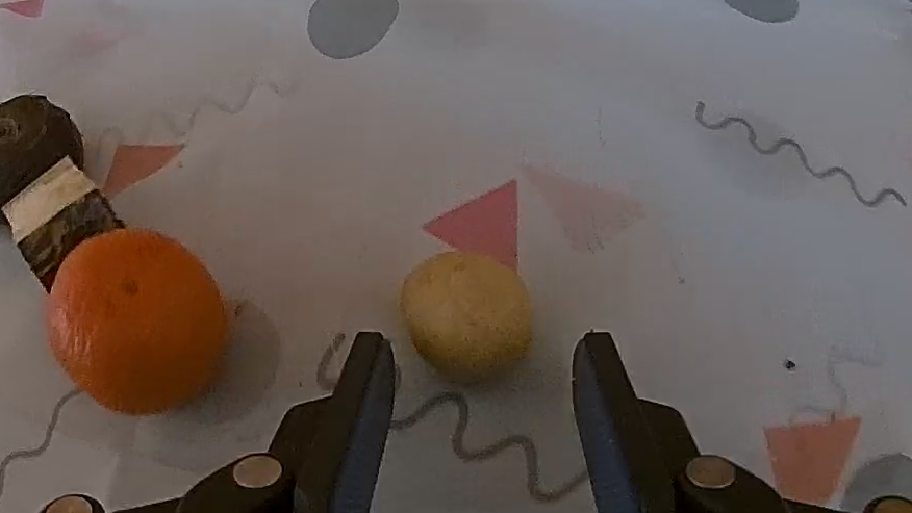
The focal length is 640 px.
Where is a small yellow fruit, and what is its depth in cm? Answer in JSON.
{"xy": [463, 305], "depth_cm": 12.1}
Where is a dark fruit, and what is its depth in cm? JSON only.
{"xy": [24, 135], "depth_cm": 14.6}
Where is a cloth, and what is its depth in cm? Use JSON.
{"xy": [903, 178], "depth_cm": 15.7}
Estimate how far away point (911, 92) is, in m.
0.178
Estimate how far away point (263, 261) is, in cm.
14.7
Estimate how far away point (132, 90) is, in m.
0.184
